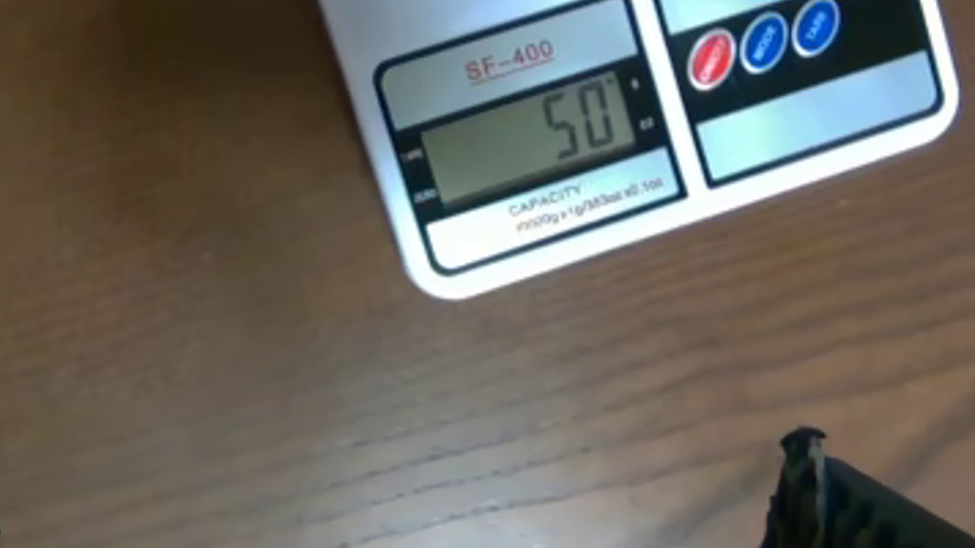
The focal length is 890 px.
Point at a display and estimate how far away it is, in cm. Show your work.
Pixel: (557, 130)
Edges: (433, 169), (626, 107)
Span in the image = √((626 - 433)² + (169 - 107)²) = 203 px
True span ≈ 5.1 cm
Distance from the camera = focal length · true span / span in the image = 890 · 5.1 / 203 = 22.4 cm
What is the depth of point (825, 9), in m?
0.23
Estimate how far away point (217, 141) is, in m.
0.24
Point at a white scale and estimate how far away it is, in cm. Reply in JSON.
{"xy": [642, 47], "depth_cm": 22.2}
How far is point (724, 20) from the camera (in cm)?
22.3
